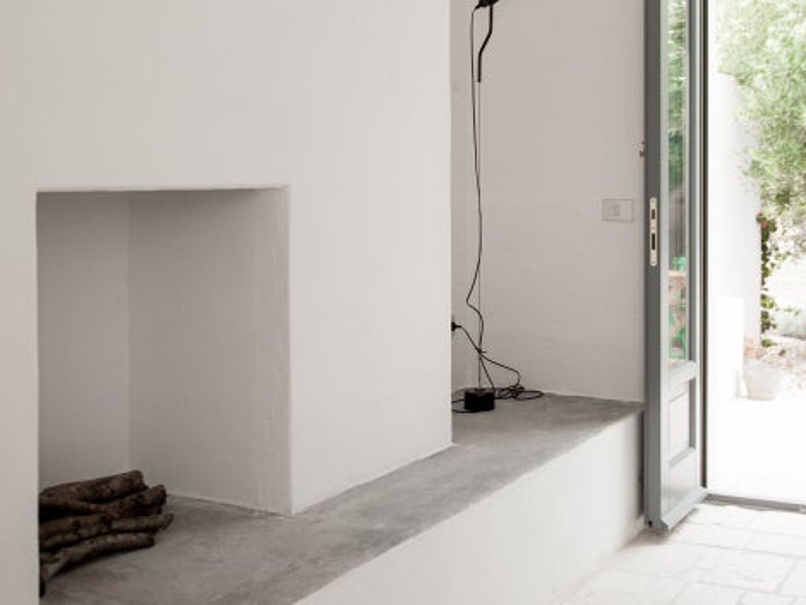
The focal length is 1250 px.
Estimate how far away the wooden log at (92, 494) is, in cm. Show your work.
Endpoints: (38, 505), (147, 485)
True span ≈ 26.6 cm
Span in the image = √((147 - 38)² + (505 - 485)²) = 111 px
Depth = focal length · true span / span in the image = 1250 · 26.6 / 111 = 299.5 cm
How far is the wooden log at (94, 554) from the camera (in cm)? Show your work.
Endpoints: (39, 588), (156, 532)
True span ≈ 28.8 cm
Span in the image = √((156 - 39)² + (588 - 532)²) = 130 px
Depth = focal length · true span / span in the image = 1250 · 28.8 / 130 = 276.9 cm
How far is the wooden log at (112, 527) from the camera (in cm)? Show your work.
Endpoints: (38, 537), (171, 521)
True span ≈ 30.6 cm
Span in the image = √((171 - 38)² + (537 - 521)²) = 134 px
Depth = focal length · true span / span in the image = 1250 · 30.6 / 134 = 285.4 cm
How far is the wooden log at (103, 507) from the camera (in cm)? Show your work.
Endpoints: (38, 515), (167, 506)
True span ≈ 30.2 cm
Span in the image = √((167 - 38)² + (515 - 506)²) = 129 px
Depth = focal length · true span / span in the image = 1250 · 30.2 / 129 = 292.6 cm
